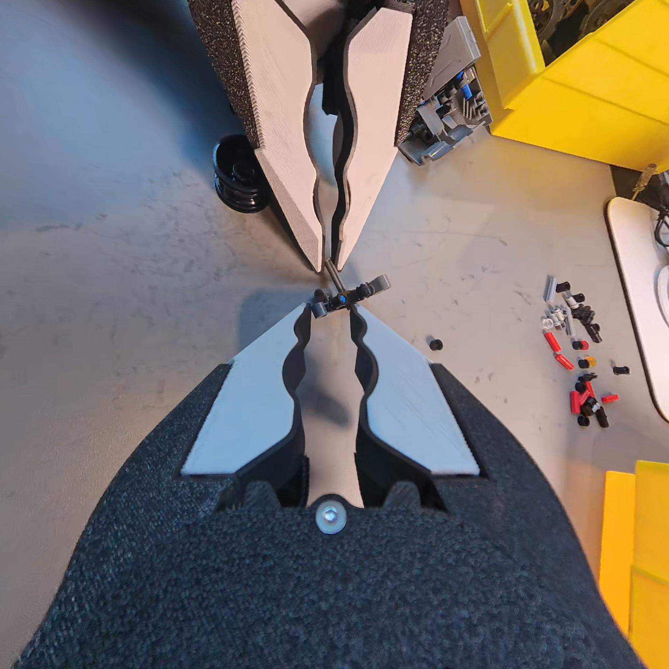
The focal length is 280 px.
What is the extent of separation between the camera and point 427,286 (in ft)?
0.619

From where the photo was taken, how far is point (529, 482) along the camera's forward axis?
0.061m

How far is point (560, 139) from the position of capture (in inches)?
10.05

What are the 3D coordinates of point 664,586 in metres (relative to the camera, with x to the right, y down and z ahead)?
(0.178, 0.136, 0.152)

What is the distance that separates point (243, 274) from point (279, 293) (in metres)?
0.021

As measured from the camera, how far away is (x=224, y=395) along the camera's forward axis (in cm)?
8.2

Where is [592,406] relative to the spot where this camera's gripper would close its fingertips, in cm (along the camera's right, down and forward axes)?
(19.7, 6.9, 6.1)

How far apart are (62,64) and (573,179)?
0.390m

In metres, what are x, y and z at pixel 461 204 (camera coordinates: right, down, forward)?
(0.097, -0.100, 0.215)

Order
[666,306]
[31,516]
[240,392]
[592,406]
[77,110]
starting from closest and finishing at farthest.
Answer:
[240,392] → [31,516] → [77,110] → [592,406] → [666,306]

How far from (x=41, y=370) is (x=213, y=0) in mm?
147

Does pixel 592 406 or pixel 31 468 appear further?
pixel 592 406

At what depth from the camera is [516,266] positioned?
0.223 meters

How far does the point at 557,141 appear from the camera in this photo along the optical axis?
0.842 ft

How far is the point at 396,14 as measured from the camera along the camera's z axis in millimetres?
102

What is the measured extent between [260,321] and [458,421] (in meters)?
0.106

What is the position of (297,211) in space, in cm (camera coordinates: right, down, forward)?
(-1.7, -5.8, 13.2)

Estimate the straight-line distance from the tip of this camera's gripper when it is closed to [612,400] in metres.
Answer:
0.246

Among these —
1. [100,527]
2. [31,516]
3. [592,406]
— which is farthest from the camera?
[592,406]

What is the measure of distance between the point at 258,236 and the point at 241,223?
0.011 m

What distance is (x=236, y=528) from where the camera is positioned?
5.0 centimetres

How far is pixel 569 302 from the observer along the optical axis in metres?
0.233

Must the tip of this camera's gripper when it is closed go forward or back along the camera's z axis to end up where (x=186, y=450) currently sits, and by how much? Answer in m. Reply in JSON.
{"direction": "back", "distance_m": 0.086}

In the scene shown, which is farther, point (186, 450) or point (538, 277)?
point (538, 277)

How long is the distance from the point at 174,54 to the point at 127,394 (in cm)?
18.7

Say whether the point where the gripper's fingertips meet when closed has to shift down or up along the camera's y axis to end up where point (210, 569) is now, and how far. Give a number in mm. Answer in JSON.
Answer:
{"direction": "down", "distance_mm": 52}

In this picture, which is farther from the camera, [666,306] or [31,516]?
[666,306]
